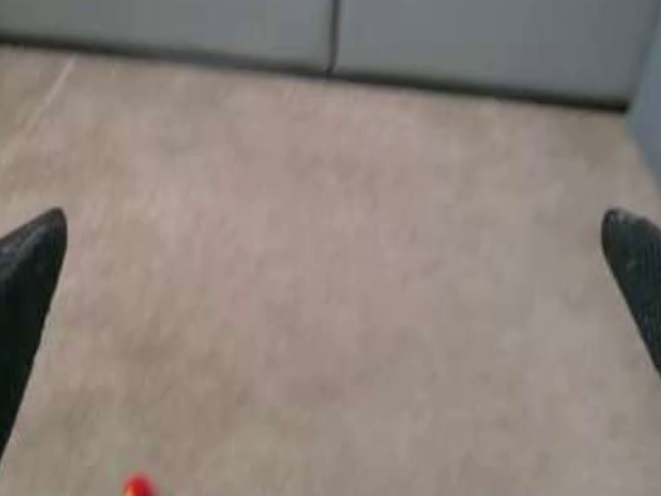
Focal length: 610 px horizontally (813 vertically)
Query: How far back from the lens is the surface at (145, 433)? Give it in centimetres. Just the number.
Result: 44.9
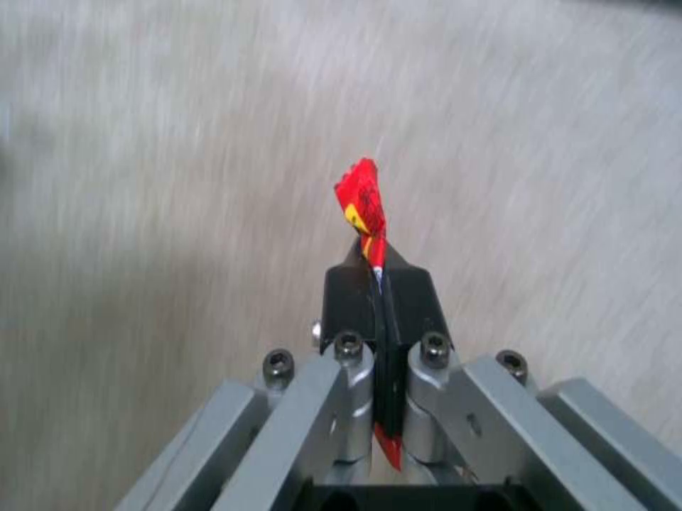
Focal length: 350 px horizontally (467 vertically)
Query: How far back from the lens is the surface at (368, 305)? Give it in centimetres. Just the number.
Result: 11.0
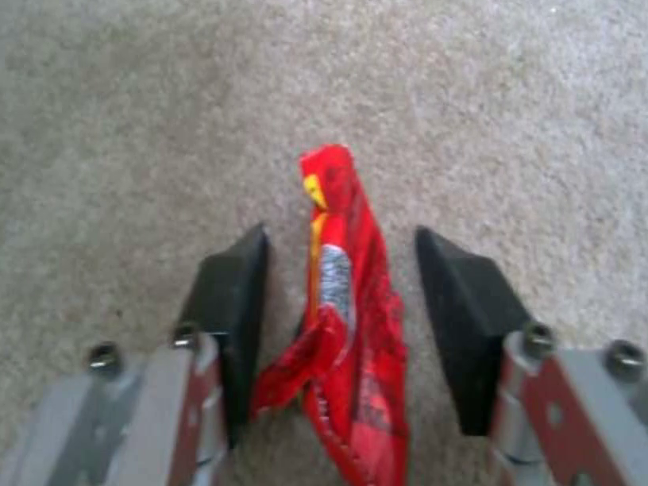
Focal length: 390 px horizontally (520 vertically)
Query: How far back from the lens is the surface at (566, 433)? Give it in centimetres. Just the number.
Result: 6.6
